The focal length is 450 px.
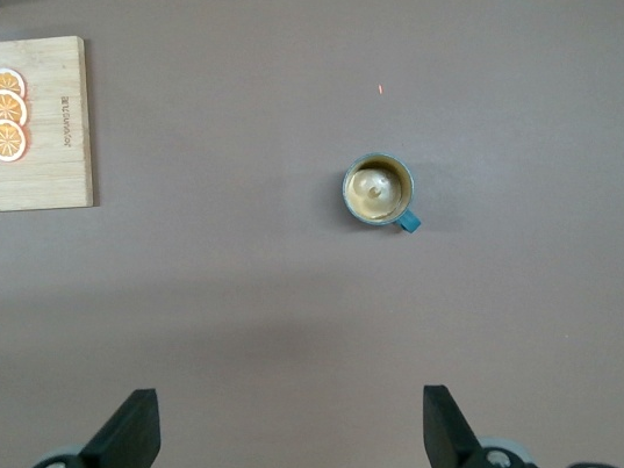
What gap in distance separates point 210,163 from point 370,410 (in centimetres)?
40.8

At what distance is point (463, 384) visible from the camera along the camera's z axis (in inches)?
23.81

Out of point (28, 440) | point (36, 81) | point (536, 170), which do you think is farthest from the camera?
point (28, 440)

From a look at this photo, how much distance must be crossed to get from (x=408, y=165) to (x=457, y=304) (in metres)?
0.199

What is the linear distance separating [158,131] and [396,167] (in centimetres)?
33.5

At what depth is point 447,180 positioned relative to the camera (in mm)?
595

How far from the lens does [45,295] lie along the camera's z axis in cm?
66.4

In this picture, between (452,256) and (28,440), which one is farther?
(28,440)

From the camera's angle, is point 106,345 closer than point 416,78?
No

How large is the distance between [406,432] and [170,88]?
0.580 m

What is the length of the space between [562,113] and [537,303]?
0.252m

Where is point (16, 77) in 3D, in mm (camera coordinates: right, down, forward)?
(-413, -220, 631)

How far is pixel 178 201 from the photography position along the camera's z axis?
0.636 metres

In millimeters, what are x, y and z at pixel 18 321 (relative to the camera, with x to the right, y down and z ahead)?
(-436, 129, 671)

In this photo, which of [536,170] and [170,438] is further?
[170,438]

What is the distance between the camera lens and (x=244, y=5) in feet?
2.012

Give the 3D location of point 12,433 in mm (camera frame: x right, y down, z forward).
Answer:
(-450, 300, 680)

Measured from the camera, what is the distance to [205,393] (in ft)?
2.114

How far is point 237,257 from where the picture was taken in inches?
24.83

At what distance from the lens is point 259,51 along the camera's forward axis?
24.17 inches

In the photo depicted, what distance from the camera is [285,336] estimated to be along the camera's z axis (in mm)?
629

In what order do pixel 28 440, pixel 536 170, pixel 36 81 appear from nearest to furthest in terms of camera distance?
pixel 536 170 → pixel 36 81 → pixel 28 440

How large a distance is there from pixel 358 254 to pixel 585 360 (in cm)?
33.2
